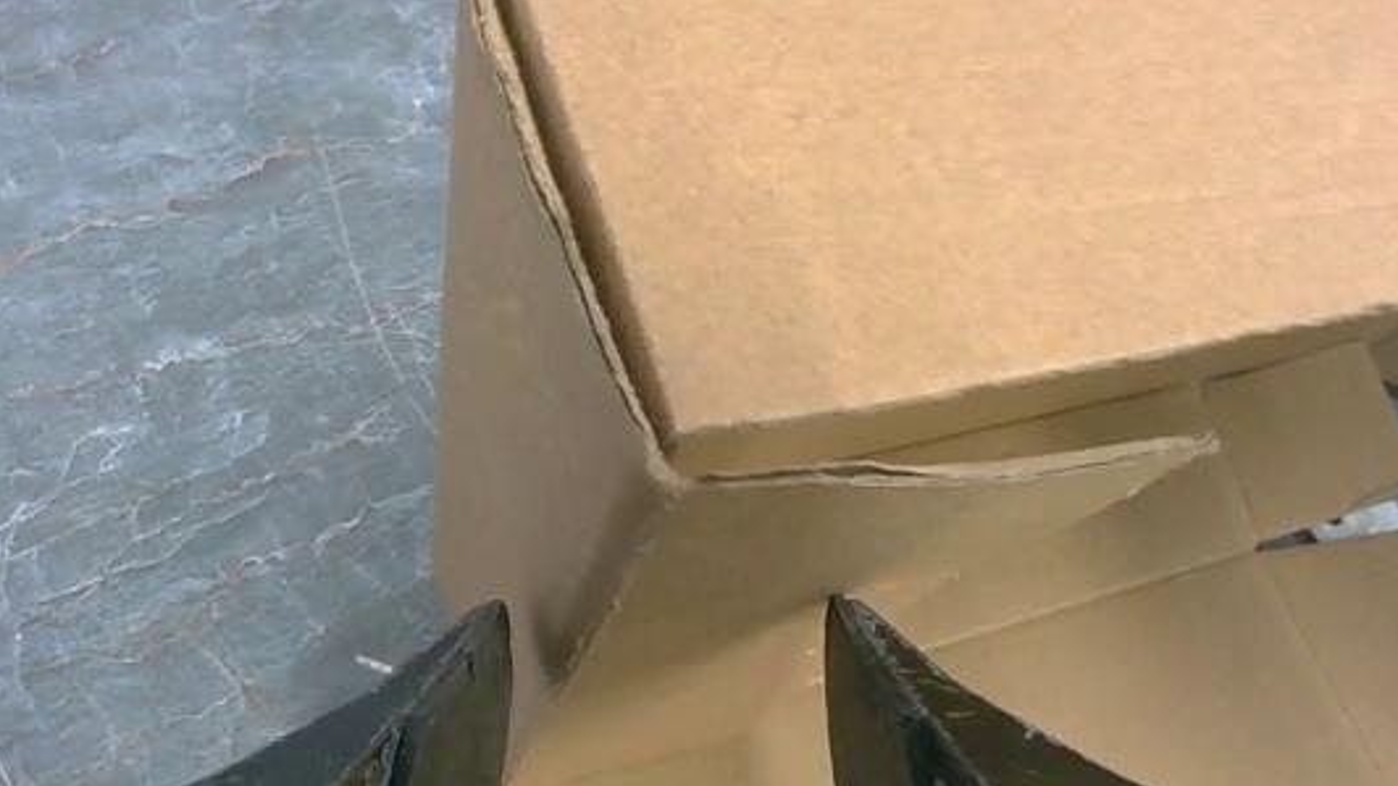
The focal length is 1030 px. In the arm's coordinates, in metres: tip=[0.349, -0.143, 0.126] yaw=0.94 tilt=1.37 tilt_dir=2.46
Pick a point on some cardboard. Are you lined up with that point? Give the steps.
Cardboard: pixel (942, 272)
Where the gripper would land if it went straight down: (664, 634)
Offset right in the image ≈ 0.013 m
Offset up in the image ≈ 0.014 m
Image right, in the arm's axes = (cos(yaw), sin(yaw)) = (cos(0.94), sin(0.94)) = (0.590, 0.808)
Image up, in the arm's axes = (-sin(yaw), cos(yaw)) = (-0.808, 0.590)
Move = offset right * image right + offset up * image up = 0.013 * (0.590, 0.808) + 0.014 * (-0.808, 0.590) = (-0.004, 0.019) m
Target = tip + move = (0.349, -0.143) + (-0.004, 0.019) = (0.345, -0.124) m
Distance to move = sqrt((-0.004)^2 + 0.019^2) = 0.019 m
Lined up (within 0.02 m)? 0.019 < 0.02, so yes
